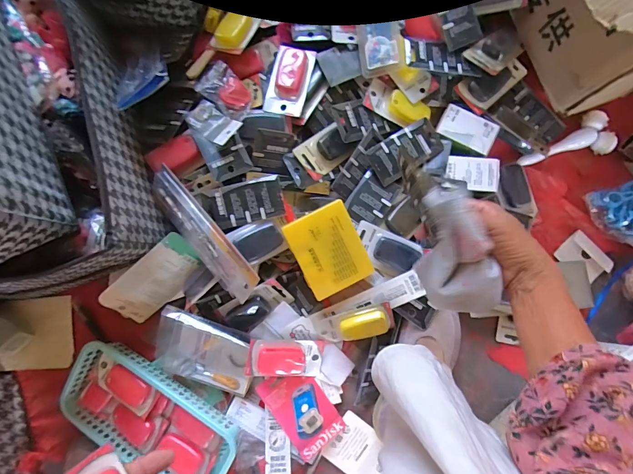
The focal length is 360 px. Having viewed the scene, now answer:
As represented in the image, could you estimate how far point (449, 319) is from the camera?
1.724ft

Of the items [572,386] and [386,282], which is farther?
[386,282]

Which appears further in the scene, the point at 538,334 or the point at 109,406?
the point at 109,406

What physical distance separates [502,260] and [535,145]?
0.906 feet

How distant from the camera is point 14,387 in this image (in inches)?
22.50

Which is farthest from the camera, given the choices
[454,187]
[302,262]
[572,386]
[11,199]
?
[454,187]

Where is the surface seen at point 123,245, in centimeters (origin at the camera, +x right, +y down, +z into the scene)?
(-23.0, 1.0, 43.1)

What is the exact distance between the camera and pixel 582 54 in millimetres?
473

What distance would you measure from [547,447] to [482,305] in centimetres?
14.2

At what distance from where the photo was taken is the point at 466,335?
552 millimetres

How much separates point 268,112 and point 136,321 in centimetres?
38.3

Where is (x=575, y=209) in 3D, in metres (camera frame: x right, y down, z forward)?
(0.400, -0.042, 0.557)

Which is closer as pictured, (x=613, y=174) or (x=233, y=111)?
(x=233, y=111)

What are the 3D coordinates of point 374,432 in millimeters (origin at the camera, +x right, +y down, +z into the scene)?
(88, 297, 547)

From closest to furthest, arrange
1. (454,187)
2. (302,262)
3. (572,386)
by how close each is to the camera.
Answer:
1. (572,386)
2. (302,262)
3. (454,187)

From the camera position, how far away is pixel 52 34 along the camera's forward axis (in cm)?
49.2

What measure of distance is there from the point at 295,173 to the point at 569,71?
1.319 feet

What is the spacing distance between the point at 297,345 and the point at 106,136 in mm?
367

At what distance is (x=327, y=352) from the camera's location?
53.2 centimetres

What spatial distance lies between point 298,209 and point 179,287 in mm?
215

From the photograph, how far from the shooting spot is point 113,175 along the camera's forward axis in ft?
1.418

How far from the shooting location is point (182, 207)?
19.22 inches

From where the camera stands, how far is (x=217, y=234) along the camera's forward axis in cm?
46.4
